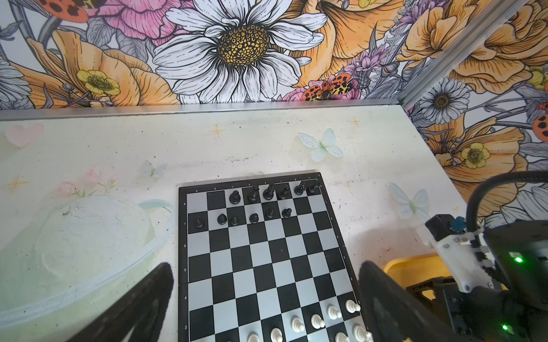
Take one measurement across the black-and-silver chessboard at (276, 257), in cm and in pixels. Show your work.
Actual size ~ 28.4 cm
Opposite edges: (179, 257), (348, 257)
Size in pixels = 348 - 179 = 169 px
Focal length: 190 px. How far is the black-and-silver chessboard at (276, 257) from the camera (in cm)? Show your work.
Distance = focal length * actual size / size in pixels = 190 * 28.4 / 169 = 31.9 cm
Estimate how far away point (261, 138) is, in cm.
44.8
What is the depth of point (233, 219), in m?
0.322
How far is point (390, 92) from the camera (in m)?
0.635
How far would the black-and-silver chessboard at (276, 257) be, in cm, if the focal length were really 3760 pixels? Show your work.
Distance = focal length * actual size / size in pixels = 3760 * 28.4 / 169 = 631.9 cm
